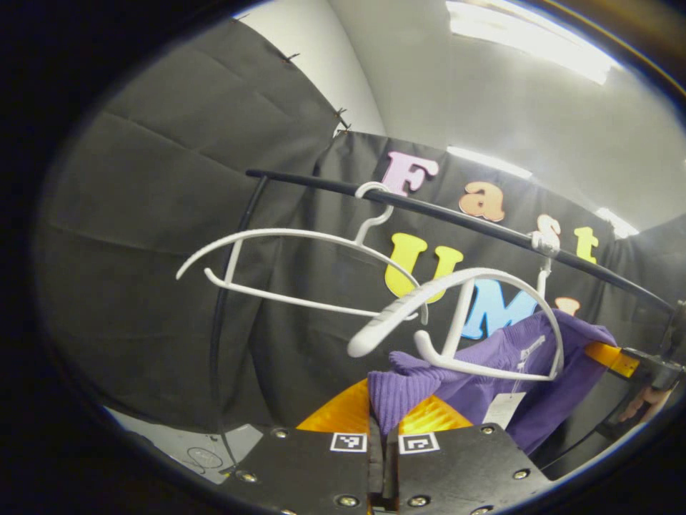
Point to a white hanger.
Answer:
[463, 315]

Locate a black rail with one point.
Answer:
[463,223]

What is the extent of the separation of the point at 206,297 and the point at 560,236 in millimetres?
1720

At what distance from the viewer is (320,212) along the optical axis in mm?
1082

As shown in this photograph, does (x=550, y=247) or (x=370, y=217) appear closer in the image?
(x=550, y=247)

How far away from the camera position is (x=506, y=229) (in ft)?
0.795

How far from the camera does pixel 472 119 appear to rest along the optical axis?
1787mm

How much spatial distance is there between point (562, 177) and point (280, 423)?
3.921 meters

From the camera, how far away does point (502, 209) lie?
0.920 m

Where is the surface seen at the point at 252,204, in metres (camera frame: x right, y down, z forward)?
(-0.180, -0.117, 0.414)

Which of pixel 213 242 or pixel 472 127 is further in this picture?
pixel 472 127

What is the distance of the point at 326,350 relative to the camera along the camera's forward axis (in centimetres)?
88.1

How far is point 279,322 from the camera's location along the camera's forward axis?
3.110ft

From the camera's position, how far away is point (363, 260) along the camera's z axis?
1018 millimetres

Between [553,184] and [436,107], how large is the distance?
2016 millimetres

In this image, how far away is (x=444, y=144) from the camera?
2506 mm

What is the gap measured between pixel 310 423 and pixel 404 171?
1.240m

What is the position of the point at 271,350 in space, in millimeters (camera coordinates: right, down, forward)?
(-335, 468, 919)

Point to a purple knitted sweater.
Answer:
(539, 412)

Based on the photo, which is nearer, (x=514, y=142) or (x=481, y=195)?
(x=481, y=195)
